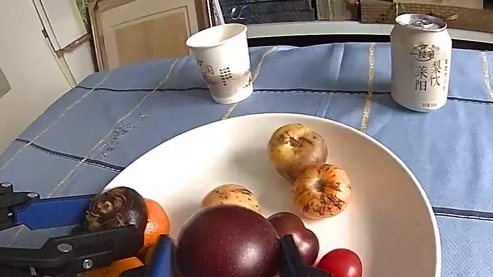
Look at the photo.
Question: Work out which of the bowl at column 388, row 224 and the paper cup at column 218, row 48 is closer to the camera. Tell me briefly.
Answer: That would be the bowl.

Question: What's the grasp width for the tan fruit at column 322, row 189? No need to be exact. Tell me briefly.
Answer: 4 cm, roughly.

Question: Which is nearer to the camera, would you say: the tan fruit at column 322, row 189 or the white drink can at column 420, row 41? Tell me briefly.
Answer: The tan fruit is closer.

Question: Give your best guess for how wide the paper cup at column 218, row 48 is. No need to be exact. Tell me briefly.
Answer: Something like 6 cm.

